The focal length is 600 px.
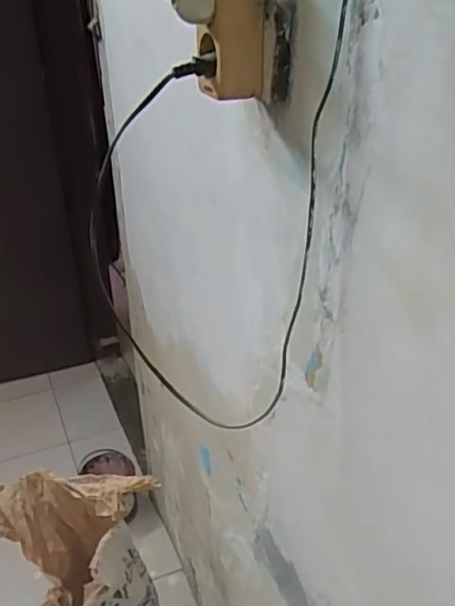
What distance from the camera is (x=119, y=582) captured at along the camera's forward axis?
3.696 feet

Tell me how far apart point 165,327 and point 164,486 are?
587 mm

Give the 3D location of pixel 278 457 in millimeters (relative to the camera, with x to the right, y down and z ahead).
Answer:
(63, 191, 727)

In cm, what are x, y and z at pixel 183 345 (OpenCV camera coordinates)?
(-8.0, 7.8, 108.9)

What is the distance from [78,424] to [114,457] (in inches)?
13.55

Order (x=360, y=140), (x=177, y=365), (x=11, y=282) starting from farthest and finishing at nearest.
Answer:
1. (x=11, y=282)
2. (x=177, y=365)
3. (x=360, y=140)

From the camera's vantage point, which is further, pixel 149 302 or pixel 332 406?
pixel 149 302

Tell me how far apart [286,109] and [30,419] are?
1.76 m

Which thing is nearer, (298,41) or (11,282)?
(298,41)

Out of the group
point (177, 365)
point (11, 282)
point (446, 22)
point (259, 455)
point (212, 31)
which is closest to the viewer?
point (446, 22)

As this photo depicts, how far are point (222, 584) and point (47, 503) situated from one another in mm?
405

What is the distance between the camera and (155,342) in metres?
1.18

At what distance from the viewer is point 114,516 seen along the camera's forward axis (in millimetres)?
1102

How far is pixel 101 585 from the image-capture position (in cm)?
105.5

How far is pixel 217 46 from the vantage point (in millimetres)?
528

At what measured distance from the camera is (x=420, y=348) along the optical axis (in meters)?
0.47

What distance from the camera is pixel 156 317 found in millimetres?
1155

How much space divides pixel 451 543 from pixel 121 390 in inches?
74.13

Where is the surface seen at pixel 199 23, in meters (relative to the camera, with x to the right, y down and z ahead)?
(-0.024, -0.234, 0.526)

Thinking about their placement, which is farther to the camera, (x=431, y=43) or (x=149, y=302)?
(x=149, y=302)

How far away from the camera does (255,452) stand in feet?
2.71

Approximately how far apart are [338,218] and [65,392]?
5.837 feet

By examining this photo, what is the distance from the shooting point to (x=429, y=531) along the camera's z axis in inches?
19.20
